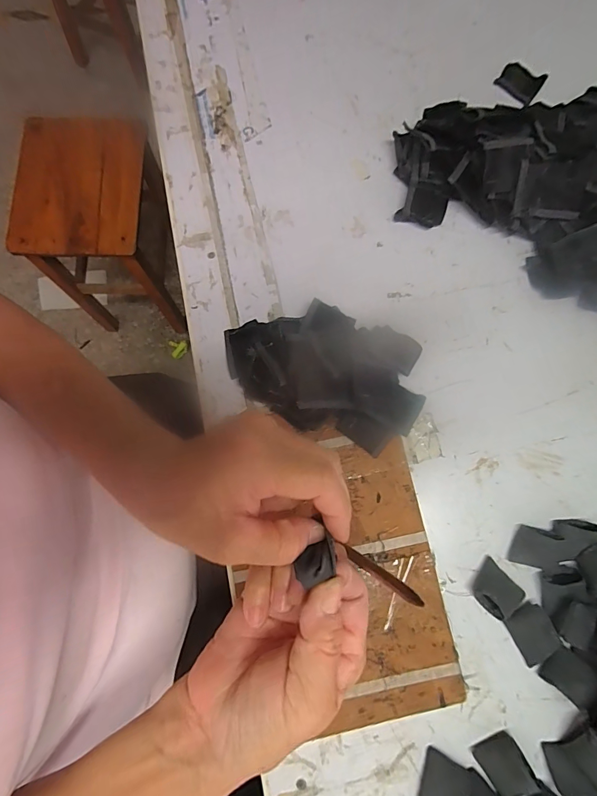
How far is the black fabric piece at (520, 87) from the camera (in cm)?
48.8
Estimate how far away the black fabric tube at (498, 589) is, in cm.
34.6
